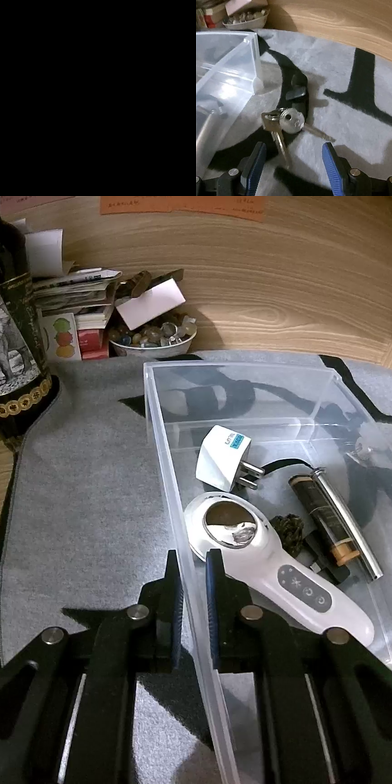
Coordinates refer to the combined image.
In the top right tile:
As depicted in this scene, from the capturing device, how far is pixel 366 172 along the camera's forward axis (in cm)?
11.0

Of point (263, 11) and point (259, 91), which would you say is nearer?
point (259, 91)

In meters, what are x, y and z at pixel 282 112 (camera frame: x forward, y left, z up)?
(0.145, 0.012, -0.016)

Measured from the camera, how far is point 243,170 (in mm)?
72

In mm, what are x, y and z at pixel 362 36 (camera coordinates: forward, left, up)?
(262, -155, 144)

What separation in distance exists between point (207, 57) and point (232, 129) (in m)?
0.119

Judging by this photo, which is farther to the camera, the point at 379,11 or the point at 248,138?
the point at 379,11

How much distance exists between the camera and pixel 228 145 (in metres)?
0.126

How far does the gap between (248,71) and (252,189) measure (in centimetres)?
12.0

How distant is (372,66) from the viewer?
0.209 m

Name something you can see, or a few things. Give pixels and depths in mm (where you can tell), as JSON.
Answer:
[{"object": "bin", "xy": [230, 76]}, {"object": "black fob", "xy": [297, 93], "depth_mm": 143}, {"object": "mat", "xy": [374, 154], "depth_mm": 122}]

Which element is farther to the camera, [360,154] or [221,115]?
[221,115]

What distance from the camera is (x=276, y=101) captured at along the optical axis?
16.3cm

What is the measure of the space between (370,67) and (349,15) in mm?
132

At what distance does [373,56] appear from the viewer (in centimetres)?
22.4

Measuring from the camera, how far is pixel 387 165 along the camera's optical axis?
4.43 inches

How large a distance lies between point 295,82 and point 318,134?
7.0 cm

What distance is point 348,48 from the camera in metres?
0.240
